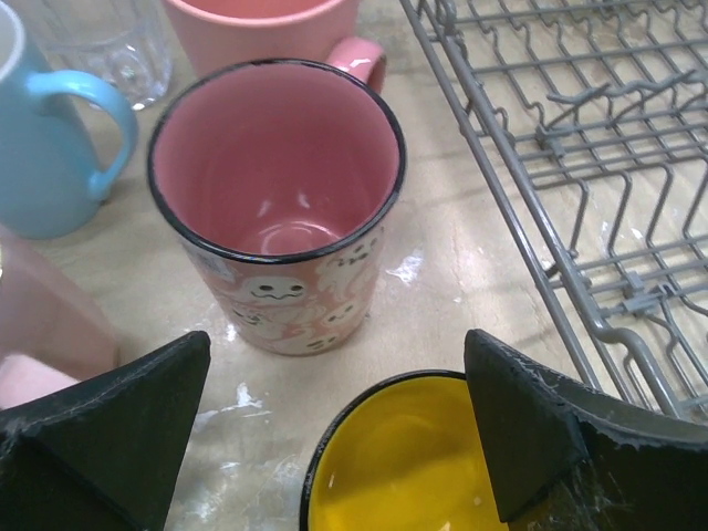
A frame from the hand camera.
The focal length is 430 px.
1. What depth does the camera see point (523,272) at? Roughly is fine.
It's 26 centimetres away.
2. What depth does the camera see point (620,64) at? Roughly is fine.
It's 35 centimetres away.
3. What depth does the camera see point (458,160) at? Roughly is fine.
It's 30 centimetres away.
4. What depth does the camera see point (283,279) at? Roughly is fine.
It's 13 centimetres away.
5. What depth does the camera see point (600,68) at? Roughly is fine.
It's 35 centimetres away.
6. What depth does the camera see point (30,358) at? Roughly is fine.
It's 12 centimetres away.
